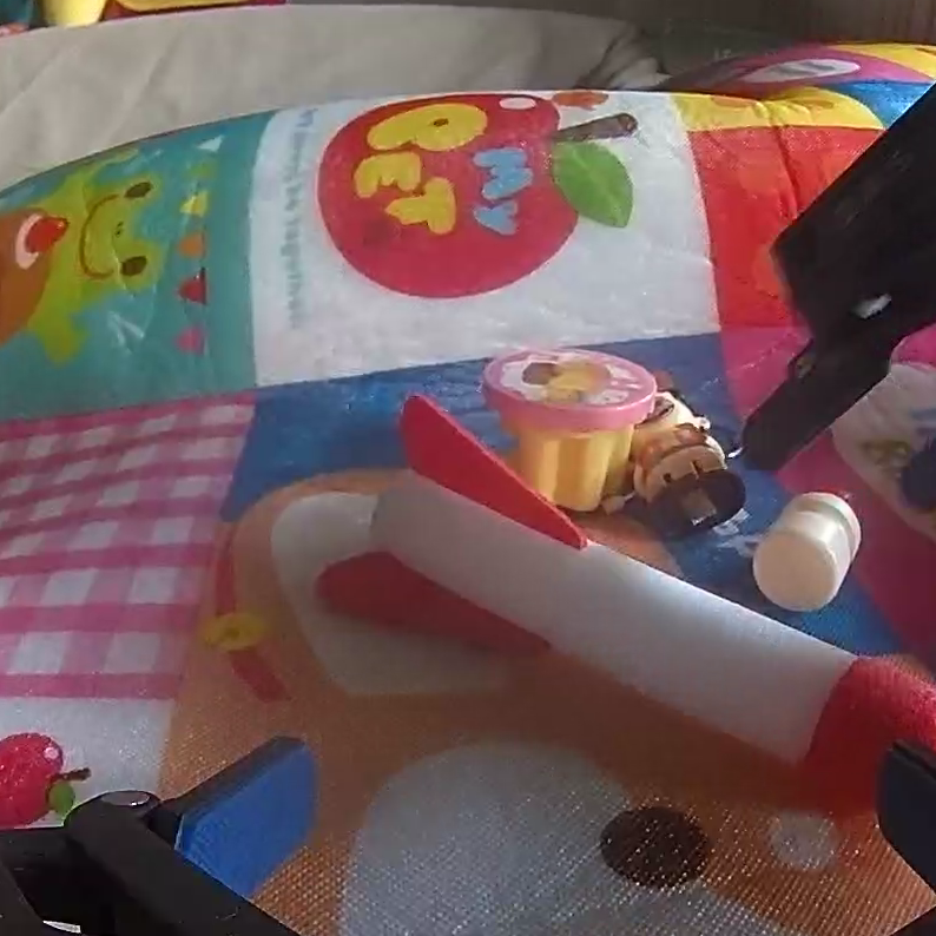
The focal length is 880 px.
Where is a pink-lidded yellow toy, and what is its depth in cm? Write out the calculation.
Position in the image: (573, 410)
Edge pixels: (487, 399), (629, 444)
Span in pixels = √((629 − 487)² + (444 − 399)²) = 149 px
Physical span ≈ 4.7 cm
Depth = focal length × physical span ÷ span in pixels = 880 × 4.7 ÷ 149 = 27.8 cm
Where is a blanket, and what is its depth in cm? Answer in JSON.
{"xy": [10, 554], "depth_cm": 24.6}
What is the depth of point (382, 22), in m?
0.837
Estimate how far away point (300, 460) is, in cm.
31.1
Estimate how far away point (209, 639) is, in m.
0.218
